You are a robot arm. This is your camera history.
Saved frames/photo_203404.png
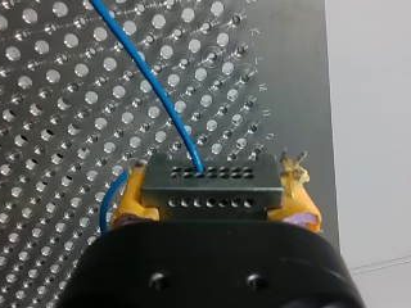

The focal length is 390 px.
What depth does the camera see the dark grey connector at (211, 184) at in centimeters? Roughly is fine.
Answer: 13 cm
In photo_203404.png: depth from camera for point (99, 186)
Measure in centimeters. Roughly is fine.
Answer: 33 cm
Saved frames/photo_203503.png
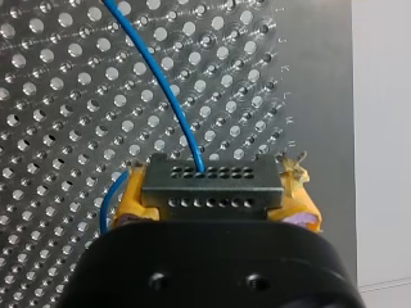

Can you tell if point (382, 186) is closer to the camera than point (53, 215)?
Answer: No
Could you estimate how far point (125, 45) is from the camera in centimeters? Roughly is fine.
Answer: 30 cm
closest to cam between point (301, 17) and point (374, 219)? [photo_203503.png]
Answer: Point (301, 17)
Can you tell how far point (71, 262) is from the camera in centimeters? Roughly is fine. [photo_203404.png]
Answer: 34 cm
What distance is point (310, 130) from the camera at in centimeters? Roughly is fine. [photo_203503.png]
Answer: 33 cm
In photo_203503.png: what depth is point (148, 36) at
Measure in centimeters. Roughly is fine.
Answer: 30 cm
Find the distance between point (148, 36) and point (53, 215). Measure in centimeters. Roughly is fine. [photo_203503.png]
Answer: 17 cm
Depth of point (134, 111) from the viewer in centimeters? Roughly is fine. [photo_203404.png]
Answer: 32 cm
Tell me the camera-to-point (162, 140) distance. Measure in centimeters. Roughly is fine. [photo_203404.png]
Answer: 33 cm
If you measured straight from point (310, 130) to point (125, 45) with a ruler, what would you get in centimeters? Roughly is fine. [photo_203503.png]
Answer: 17 cm
